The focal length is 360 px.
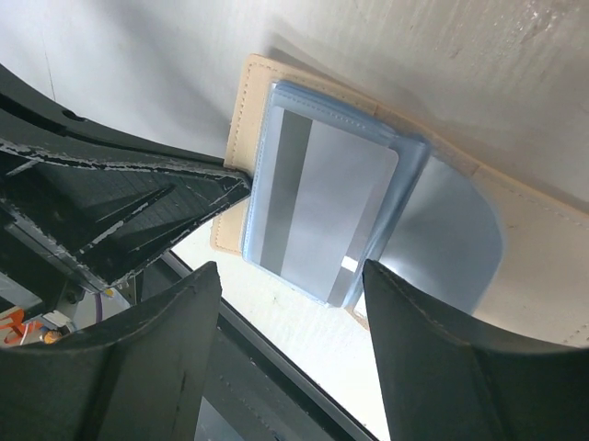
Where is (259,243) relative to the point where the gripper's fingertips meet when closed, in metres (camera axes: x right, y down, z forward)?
(-0.017, -0.008, 0.032)

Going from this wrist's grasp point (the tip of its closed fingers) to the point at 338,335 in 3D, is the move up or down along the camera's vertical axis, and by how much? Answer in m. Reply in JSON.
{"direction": "down", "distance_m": 0.046}

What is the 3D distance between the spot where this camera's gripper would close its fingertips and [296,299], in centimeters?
7.3

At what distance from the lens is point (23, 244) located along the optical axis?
0.459 ft

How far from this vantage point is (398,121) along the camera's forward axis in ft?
0.444

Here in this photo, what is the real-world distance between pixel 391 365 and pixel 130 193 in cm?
12.4

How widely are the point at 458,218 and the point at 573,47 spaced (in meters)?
0.062

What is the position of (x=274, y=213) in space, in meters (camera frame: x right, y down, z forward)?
(-0.010, -0.006, 0.167)

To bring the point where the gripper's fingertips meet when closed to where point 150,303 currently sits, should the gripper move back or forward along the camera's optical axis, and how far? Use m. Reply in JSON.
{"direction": "back", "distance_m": 0.052}

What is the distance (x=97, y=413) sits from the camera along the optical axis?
60 mm

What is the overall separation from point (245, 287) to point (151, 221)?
9.8 centimetres

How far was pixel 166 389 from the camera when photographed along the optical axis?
0.086 m

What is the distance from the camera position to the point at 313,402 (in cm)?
25.7

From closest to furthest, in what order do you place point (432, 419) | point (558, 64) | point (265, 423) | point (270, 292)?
point (432, 419), point (558, 64), point (270, 292), point (265, 423)

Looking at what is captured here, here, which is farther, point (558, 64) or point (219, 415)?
point (219, 415)

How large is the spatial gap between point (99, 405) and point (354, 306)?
0.460 feet

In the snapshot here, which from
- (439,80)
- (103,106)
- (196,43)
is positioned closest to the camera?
(439,80)

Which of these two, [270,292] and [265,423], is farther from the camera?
[265,423]

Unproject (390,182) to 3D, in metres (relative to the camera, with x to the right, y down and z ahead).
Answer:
(0.036, -0.016, 0.135)

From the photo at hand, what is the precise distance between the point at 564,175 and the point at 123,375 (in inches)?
5.15

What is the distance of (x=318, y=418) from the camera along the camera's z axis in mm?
258

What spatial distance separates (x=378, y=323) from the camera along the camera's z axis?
0.123 metres

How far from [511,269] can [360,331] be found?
3.43 inches

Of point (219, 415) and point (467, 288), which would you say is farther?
point (219, 415)

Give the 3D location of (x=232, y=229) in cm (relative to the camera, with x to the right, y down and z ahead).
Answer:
(-3.3, 0.2, 19.0)

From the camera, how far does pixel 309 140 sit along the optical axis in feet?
0.465

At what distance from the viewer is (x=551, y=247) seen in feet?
0.396
